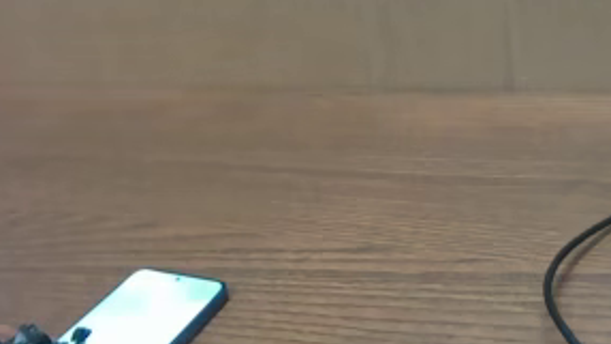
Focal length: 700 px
**Question:** Please compare the surface at (144, 319) and the surface at (199, 251) and say which is nearer to the camera.
**Answer:** surface at (144, 319)

**Question:** Estimate the depth separation of the surface at (165, 259) relative to the surface at (530, 310). Answer in m.
**Answer:** 0.132

**Question:** Is the surface at (599, 54) nearer the camera than the surface at (71, 148), or is it the reverse?
**Answer:** surface at (599, 54)

**Question:** Estimate the distance that separates the surface at (71, 148) and the surface at (302, 178). Answer in m.
**Answer:** 0.271

**Question:** Let me know the depth of the surface at (302, 178). Answer in m.
**Answer:** 0.568

**Question:** what is distance between the surface at (599, 54) and the surface at (199, 251)
Answer in m.
**Answer:** 0.373

